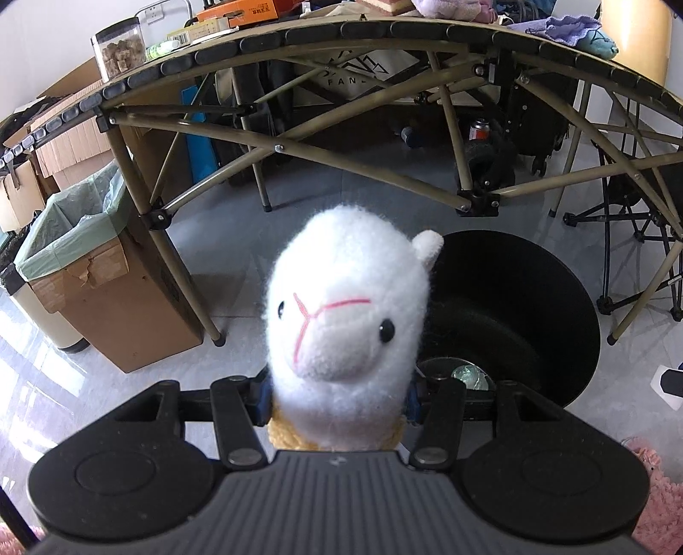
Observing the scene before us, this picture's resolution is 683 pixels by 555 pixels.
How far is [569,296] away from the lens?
0.952ft

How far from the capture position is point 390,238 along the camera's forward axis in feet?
0.282

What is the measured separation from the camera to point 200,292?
69.1 cm

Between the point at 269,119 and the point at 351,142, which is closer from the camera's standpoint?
the point at 269,119

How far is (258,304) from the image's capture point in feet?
2.146

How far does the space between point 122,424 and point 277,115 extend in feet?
2.606

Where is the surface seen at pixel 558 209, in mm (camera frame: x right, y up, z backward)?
(666, 231, -788)

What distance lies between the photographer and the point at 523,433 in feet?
0.200

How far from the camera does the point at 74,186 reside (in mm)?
448

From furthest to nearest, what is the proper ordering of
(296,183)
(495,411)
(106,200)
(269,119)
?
(296,183), (269,119), (106,200), (495,411)

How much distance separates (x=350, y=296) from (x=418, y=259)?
1.17 inches

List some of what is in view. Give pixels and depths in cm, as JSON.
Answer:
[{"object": "white plush alpaca", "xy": [345, 307], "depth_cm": 7.4}, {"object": "folding camp table", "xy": [342, 38], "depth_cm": 14.5}]

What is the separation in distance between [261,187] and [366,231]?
0.795 m

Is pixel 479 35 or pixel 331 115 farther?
pixel 331 115

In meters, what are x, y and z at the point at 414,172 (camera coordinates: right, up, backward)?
(0.234, 0.356, -0.941)

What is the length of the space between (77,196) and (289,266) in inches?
25.89

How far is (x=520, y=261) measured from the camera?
0.339 metres

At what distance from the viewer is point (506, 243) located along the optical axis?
0.335 m
